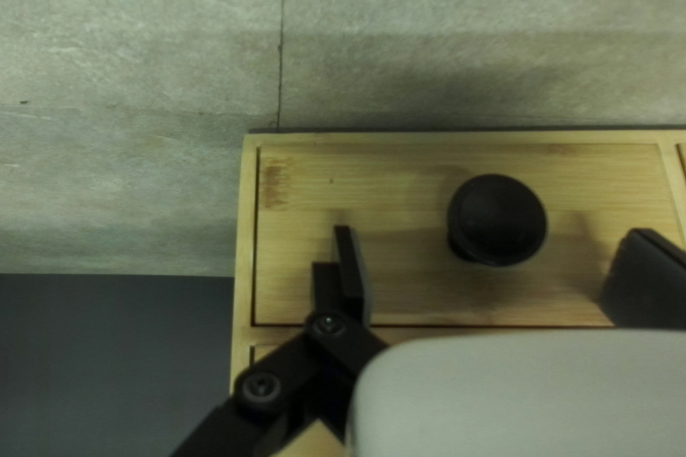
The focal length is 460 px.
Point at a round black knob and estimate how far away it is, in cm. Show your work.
Pixel: (498, 219)
Edge pixels: (447, 220), (547, 220)
Apparent size = 547 − 447 = 100 px
Real size ≈ 3.2 cm
Distance = focal length × real size ÷ apparent size = 460 × 3.2 ÷ 100 = 14.7 cm
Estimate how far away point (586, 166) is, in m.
0.173
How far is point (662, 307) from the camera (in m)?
0.127
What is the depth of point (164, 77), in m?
0.157
